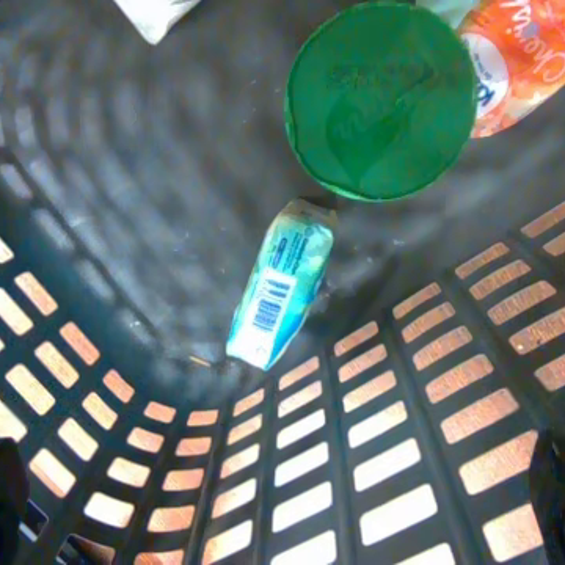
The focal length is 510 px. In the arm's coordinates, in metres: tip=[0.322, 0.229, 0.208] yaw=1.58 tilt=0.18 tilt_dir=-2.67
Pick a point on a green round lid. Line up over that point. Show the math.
Green round lid: pixel (382, 99)
Where the gripper would land: (304, 269)
Error right in the picture ≈ 0.027 m
Error up in the picture ≈ 0.069 m
Picture right, in the arm's axes = (cos(yaw), sin(yaw)) = (cos(1.58), sin(1.58)) = (-0.009, 1.000)
Picture up, in the arm's axes = (-sin(yaw), cos(yaw)) = (-1.000, -0.009)
Move = error right × picture right + error up × picture up = 0.027 × (-0.009, 1.000) + 0.069 × (-1.000, -0.009) = (-0.069, 0.026) m
Target = tip + move = (0.322, 0.229) + (-0.069, 0.026) = (0.253, 0.255) m
Length of the move = √((-0.069)² + 0.026²) = 0.074 m
Lined up before the move (within 0.02 m)? 0.074 ≥ 0.02, so no
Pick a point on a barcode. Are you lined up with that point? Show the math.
Barcode: pixel (280, 286)
Where the gripper would land: (304, 269)
Error right in the picture ≈ -0.010 m
Error up in the picture ≈ -0.008 m
Picture right, in the arm's axes = (cos(yaw), sin(yaw)) = (cos(1.58), sin(1.58)) = (-0.009, 1.000)
Picture up, in the arm's axes = (-sin(yaw), cos(yaw)) = (-1.000, -0.009)
Move = error right × picture right + error up × picture up = -0.010 × (-0.009, 1.000) + (-0.008) × (-1.000, -0.009) = (0.008, -0.010) m
Target = tip + move = (0.322, 0.229) + (0.008, -0.010) = (0.330, 0.219) m
Length of the move = √(0.008² + (-0.010)²) = 0.013 m
Lined up (within 0.02 m)? 0.013 < 0.02, so yes
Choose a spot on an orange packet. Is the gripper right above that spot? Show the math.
Orange packet: pixel (548, 46)
Where the gripper would land: (304, 269)
Error right in the picture ≈ 0.101 m
Error up in the picture ≈ 0.094 m
Picture right, in the arm's axes = (cos(yaw), sin(yaw)) = (cos(1.58), sin(1.58)) = (-0.009, 1.000)
Picture up, in the arm's axes = (-sin(yaw), cos(yaw)) = (-1.000, -0.009)
Move = error right × picture right + error up × picture up = 0.101 × (-0.009, 1.000) + 0.094 × (-1.000, -0.009) = (-0.095, 0.100) m
Target = tip + move = (0.322, 0.229) + (-0.095, 0.100) = (0.227, 0.329) m
Length of the move = √((-0.095)² + 0.100²) = 0.138 m
Lined up (within 0.02 m)? 0.138 ≥ 0.02, so no
